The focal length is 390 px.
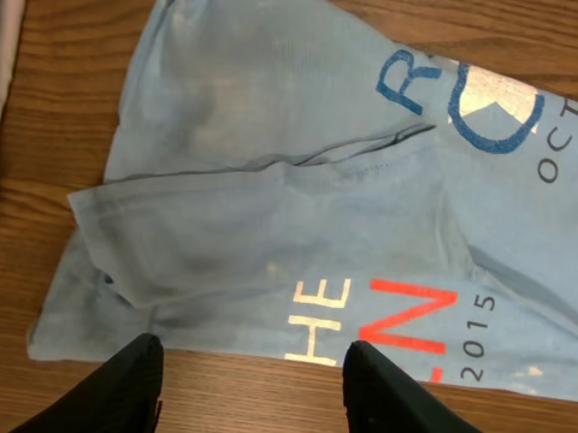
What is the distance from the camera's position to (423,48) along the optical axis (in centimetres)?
22.2

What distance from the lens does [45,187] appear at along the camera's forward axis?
0.691ft

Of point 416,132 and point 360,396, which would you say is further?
point 416,132

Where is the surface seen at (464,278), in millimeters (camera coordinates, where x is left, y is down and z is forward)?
(-109, 39, 254)

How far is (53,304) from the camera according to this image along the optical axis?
0.225 meters

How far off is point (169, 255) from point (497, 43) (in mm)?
222

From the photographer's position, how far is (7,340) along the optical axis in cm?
22.6

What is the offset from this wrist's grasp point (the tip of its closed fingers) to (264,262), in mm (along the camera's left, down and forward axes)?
(7, -6, 141)

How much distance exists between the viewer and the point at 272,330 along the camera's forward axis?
0.246m

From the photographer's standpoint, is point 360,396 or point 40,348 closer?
point 360,396

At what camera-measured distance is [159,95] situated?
0.686 feet

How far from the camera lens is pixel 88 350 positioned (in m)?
0.234

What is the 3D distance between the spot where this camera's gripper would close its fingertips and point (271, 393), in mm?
180

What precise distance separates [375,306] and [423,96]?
0.421 ft

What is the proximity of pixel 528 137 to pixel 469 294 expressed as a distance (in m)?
0.101

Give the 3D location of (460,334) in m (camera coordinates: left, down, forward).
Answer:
(-0.111, 0.077, 0.262)

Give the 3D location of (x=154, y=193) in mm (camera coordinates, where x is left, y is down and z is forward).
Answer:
(77, -13, 219)

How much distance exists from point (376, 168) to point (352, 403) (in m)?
0.163

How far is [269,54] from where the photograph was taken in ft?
0.696

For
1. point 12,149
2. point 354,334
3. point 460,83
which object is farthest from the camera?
point 354,334

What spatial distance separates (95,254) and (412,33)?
0.720 ft

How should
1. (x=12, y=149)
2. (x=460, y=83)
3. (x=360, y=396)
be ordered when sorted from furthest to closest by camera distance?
1. (x=460, y=83)
2. (x=12, y=149)
3. (x=360, y=396)

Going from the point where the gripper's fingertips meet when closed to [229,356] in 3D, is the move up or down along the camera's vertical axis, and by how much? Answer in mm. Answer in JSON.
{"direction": "down", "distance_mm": 55}

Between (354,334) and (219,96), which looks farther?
(354,334)

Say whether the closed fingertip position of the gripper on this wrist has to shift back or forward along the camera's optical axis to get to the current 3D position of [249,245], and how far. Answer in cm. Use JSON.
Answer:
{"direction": "forward", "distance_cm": 13.8}

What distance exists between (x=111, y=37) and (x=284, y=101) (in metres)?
0.099

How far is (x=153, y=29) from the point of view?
202mm
